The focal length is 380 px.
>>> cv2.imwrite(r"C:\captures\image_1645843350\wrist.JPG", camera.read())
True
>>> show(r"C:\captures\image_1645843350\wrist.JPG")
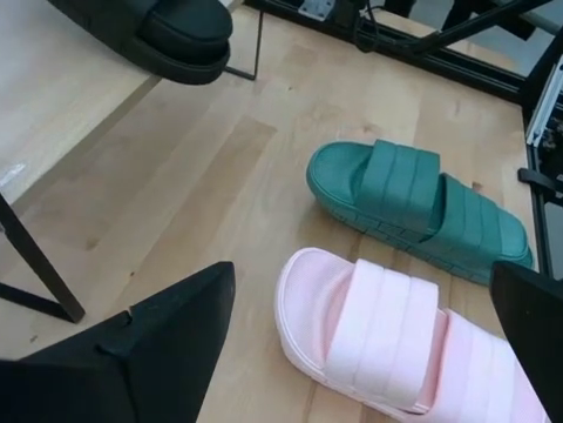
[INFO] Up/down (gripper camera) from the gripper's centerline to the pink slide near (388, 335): Down
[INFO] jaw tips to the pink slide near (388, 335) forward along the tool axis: 13.3 cm
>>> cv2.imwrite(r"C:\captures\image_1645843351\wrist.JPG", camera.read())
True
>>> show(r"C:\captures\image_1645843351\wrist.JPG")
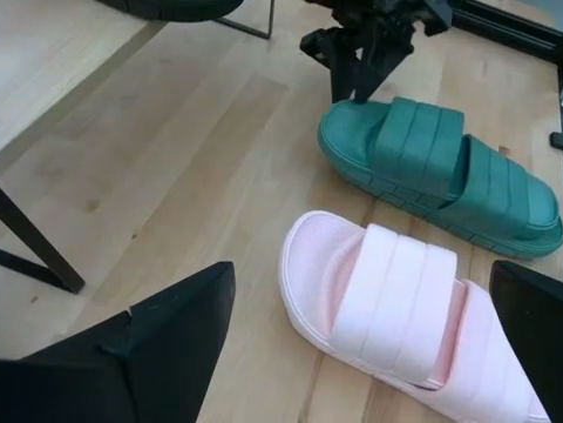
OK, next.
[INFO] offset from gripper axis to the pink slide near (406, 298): Right 3.9 cm, then down 8.6 cm
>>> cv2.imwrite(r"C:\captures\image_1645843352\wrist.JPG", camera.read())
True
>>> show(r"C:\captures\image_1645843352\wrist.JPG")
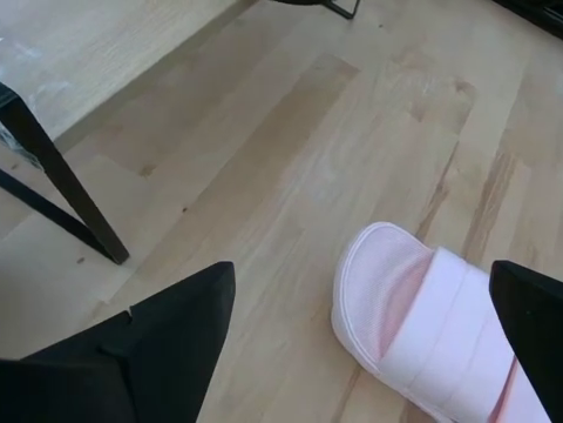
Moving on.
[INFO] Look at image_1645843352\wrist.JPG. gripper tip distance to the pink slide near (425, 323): 14.9 cm
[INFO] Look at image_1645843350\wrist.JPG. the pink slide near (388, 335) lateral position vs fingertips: Right 3.0 cm
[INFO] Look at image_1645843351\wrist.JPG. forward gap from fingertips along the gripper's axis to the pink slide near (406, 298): 12.6 cm
